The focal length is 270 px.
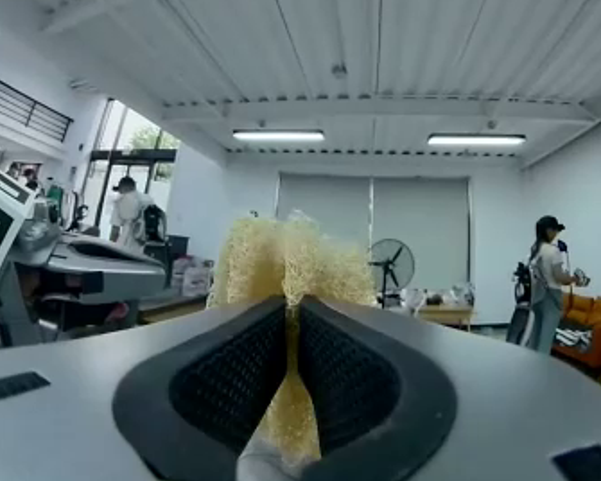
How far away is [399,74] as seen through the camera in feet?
6.830

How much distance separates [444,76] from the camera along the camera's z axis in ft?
6.567

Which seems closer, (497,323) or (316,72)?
(316,72)

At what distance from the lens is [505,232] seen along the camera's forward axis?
3.909 meters

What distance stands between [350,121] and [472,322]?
367.8 cm

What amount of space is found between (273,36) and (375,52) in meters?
0.876

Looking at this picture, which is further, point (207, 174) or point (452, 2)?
point (207, 174)

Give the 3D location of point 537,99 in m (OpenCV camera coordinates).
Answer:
(2.590, -1.334, 2.071)

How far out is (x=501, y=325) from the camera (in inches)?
153.95

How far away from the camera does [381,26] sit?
150.7cm

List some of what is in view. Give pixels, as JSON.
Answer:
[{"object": "sponge", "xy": [286, 268]}]

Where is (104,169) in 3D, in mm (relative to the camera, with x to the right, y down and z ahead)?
(-4887, -1494, 5758)

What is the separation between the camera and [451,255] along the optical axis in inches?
167.58

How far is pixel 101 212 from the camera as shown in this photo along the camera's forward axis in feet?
18.907

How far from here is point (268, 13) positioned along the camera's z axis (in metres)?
1.493

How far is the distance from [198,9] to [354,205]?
12.137 ft

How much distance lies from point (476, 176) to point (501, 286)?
185.1 centimetres

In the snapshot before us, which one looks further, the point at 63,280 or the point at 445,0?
the point at 445,0
